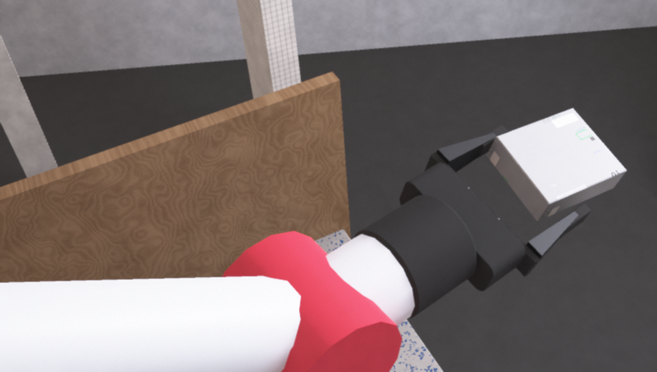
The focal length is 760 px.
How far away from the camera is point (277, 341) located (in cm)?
46.0

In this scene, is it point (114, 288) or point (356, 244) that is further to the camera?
point (356, 244)

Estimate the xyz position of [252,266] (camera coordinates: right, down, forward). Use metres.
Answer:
(-0.051, 0.054, 0.508)

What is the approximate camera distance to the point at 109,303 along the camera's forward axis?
0.40 meters

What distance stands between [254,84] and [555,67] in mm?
1250

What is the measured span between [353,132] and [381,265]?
210.7cm

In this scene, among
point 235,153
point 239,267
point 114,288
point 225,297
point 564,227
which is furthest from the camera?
point 235,153

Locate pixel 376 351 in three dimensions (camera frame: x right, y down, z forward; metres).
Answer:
(0.031, 0.109, 0.497)

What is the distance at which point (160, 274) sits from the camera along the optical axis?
96.6 centimetres

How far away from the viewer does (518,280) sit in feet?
6.93

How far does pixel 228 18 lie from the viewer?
283.8cm

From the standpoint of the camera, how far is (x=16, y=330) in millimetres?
355

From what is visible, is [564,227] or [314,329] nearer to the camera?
[314,329]

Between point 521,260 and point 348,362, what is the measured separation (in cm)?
17.4

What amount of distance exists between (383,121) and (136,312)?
227.9 cm

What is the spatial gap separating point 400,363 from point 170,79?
2.20 metres

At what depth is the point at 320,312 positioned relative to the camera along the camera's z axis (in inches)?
18.71

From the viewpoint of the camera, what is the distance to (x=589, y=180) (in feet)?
2.02

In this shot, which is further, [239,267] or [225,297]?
[239,267]

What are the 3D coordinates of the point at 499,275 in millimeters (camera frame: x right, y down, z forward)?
(127, 67, 564)

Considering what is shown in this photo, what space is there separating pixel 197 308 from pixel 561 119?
37.6 centimetres

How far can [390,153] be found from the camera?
2.52 m

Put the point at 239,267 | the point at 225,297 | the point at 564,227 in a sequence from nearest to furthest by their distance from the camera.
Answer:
1. the point at 225,297
2. the point at 239,267
3. the point at 564,227
